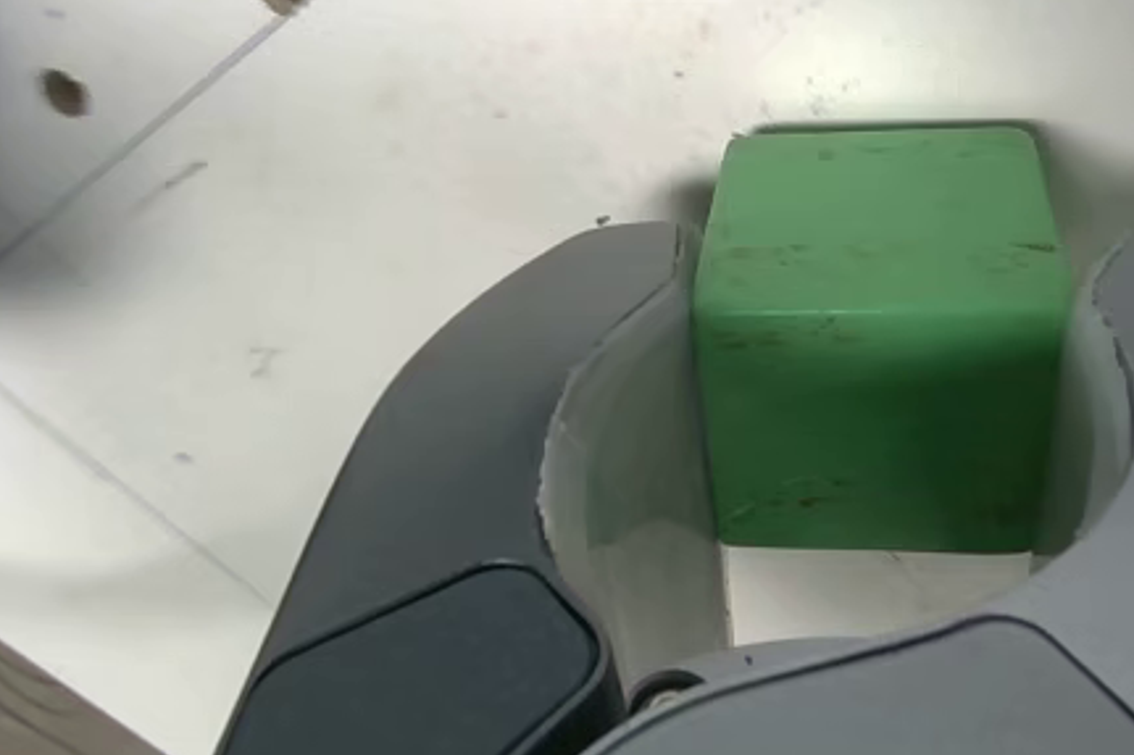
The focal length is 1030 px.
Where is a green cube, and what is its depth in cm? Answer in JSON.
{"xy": [885, 269], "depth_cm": 11.2}
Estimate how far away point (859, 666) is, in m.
0.061
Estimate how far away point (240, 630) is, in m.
0.267
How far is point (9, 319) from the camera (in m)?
0.208
